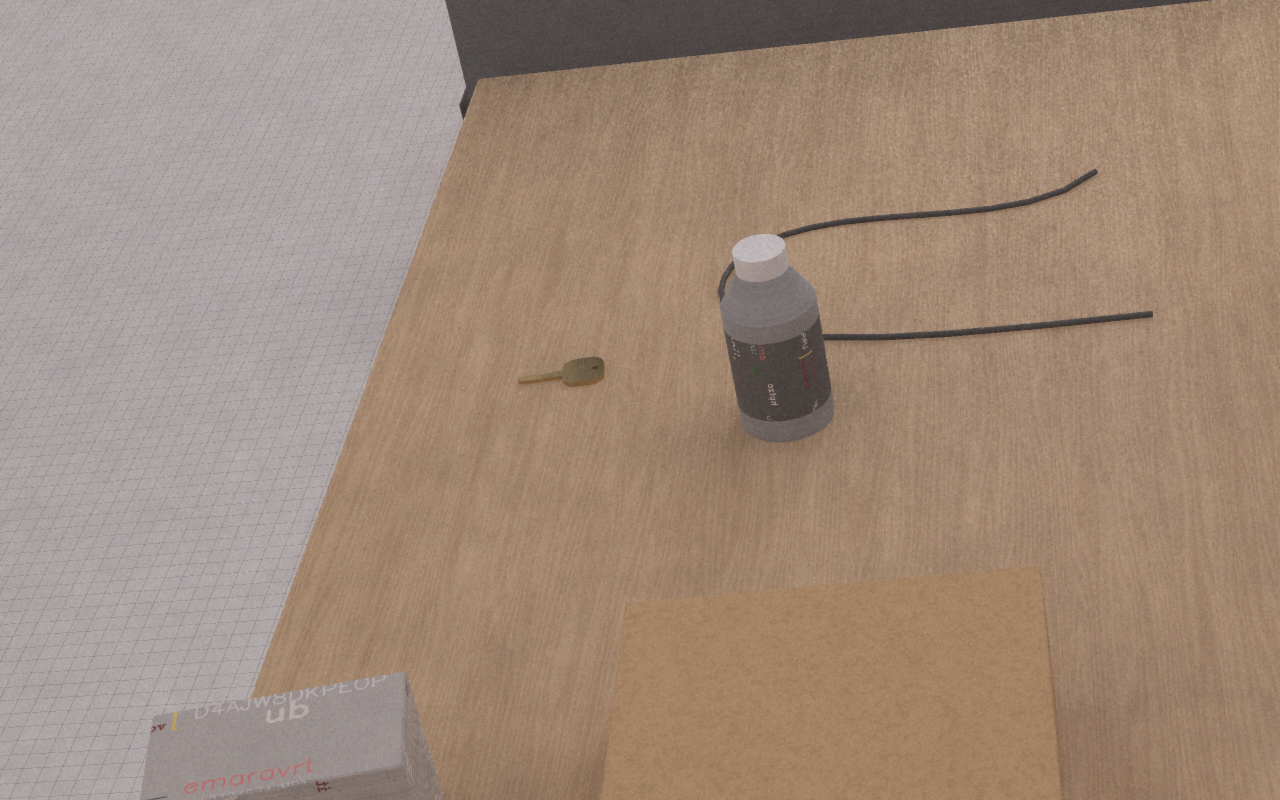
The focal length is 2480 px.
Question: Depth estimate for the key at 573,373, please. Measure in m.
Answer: 1.52

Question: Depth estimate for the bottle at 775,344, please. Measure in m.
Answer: 1.39

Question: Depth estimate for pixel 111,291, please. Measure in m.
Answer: 3.36

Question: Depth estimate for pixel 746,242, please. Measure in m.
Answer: 1.39

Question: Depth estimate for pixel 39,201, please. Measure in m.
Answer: 3.63

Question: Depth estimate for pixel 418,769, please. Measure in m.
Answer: 1.17

